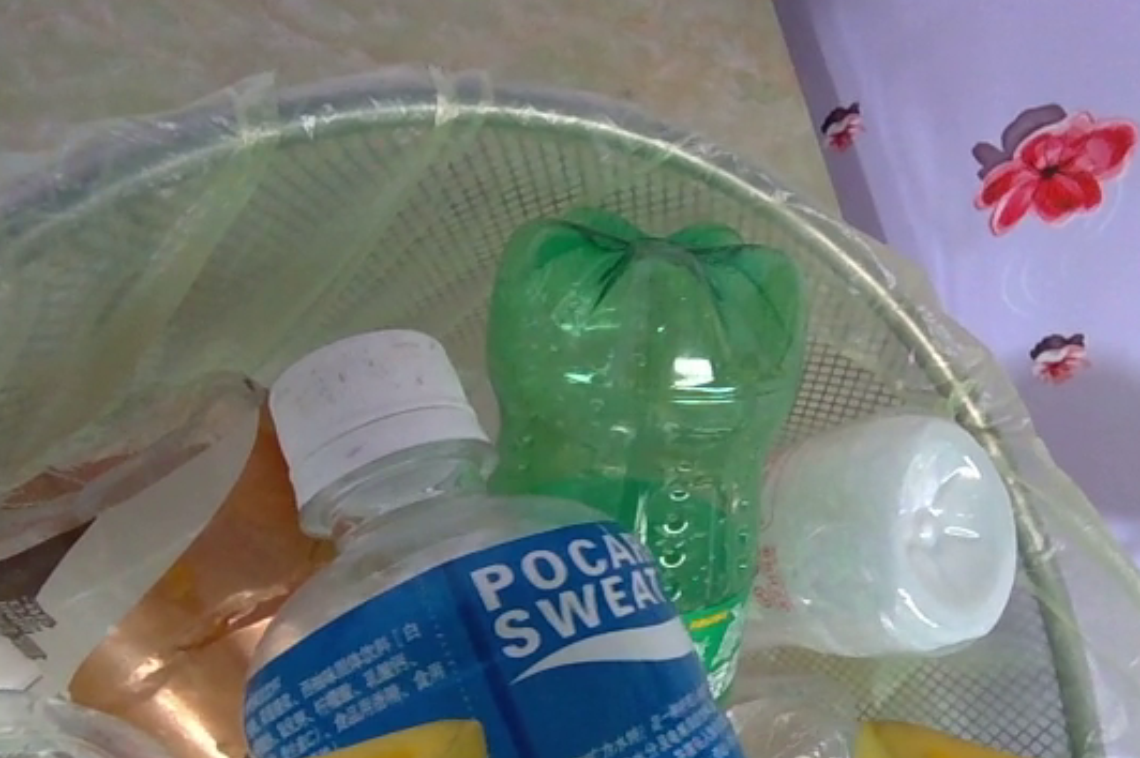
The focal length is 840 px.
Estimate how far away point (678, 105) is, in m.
0.589
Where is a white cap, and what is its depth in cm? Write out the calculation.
Pixel: (373, 395)
Endpoints: (279, 438), (457, 374)
Span in the image = sqrt((457 - 279)^2 + (438 - 374)^2) = 189 px
True span: about 2.8 cm
Depth = focal length * true span / span in the image = 840 * 2.8 / 189 = 12.4 cm
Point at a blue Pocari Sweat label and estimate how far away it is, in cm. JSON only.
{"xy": [545, 639], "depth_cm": 10.9}
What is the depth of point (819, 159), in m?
0.673
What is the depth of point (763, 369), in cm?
16.0
